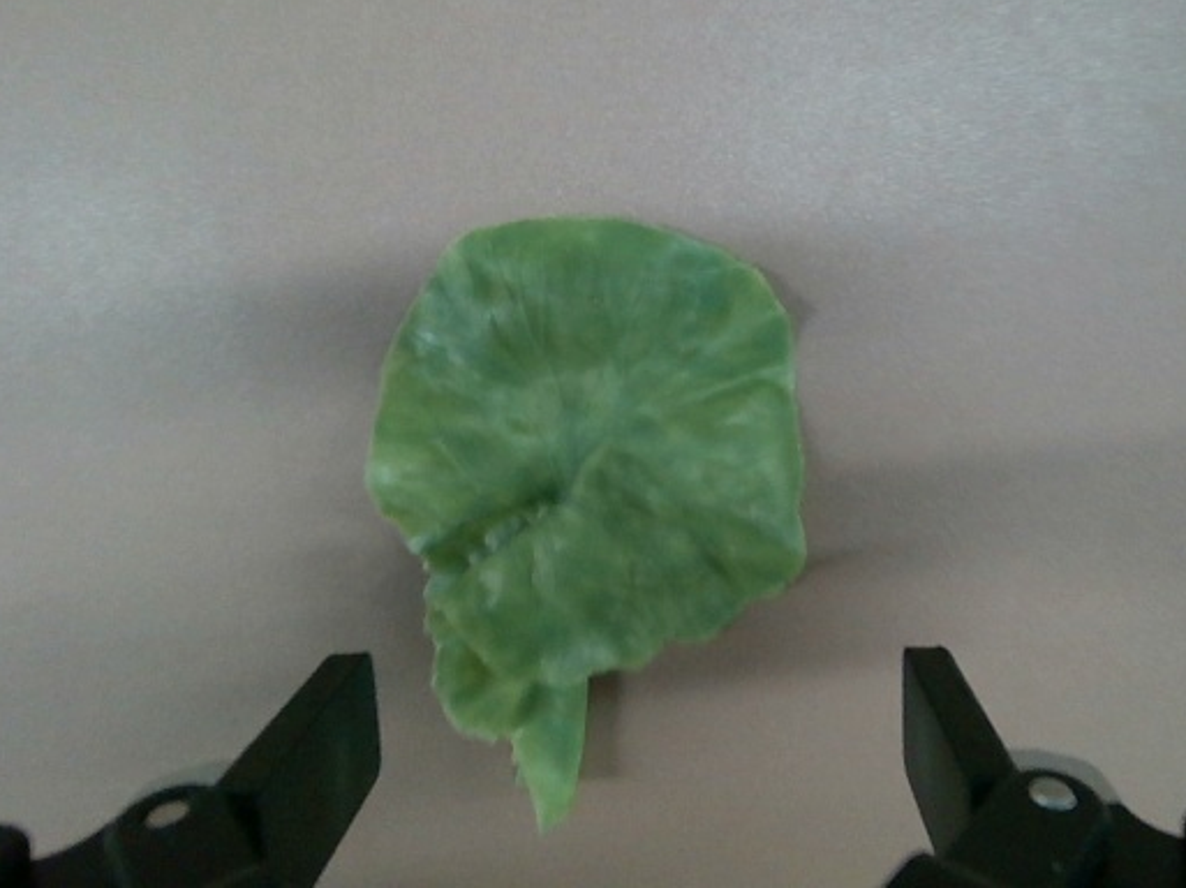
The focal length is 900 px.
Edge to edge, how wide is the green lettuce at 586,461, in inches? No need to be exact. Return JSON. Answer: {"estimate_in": 5}
